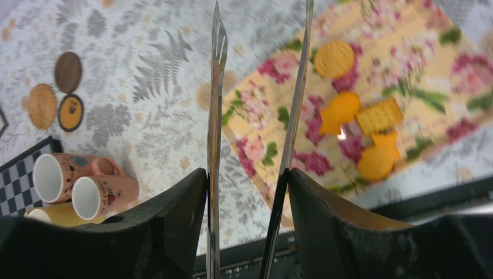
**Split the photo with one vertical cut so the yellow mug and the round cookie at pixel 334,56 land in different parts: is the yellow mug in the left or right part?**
Left

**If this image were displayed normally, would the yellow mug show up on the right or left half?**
Left

